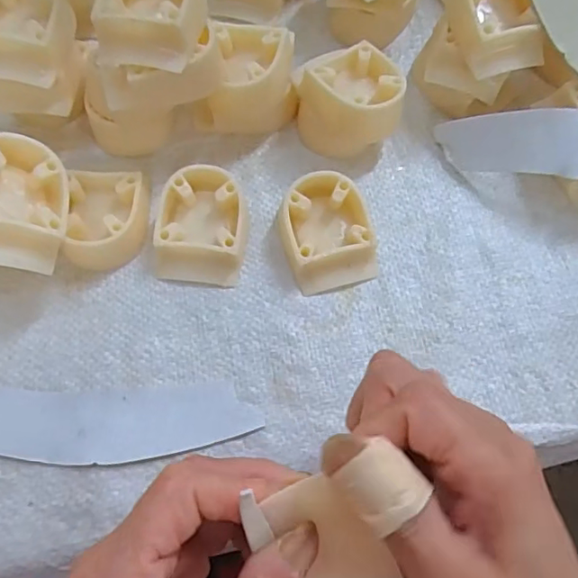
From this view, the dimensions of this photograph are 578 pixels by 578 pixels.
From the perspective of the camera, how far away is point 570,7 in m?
0.29

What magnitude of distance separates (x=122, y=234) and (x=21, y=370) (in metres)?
0.09

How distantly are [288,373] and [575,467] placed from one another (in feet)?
2.95

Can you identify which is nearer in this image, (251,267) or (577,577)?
(577,577)

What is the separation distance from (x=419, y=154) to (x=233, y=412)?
186mm

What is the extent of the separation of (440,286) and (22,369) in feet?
0.73

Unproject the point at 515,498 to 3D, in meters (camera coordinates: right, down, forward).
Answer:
(0.066, 0.061, 0.155)

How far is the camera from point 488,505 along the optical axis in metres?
0.16

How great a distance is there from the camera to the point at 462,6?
0.952 feet

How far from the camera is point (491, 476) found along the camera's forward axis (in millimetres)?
156

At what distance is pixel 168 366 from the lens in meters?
0.27

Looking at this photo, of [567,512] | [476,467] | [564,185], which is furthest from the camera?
[567,512]

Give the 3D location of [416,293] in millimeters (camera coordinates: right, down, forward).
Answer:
(70, 2, 292)

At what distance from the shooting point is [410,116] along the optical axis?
33.5 cm

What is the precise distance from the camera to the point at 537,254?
30.3cm

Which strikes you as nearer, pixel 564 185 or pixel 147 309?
pixel 147 309

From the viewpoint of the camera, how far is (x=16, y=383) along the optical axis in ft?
0.87

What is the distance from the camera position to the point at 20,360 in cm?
27.1

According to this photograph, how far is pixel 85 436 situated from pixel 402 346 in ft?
0.54

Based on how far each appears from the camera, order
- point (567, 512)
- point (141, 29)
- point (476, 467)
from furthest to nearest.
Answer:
point (567, 512) → point (141, 29) → point (476, 467)

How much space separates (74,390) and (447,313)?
196mm

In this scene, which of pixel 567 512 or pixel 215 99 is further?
pixel 567 512

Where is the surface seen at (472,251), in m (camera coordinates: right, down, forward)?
(0.103, -0.021, 0.301)
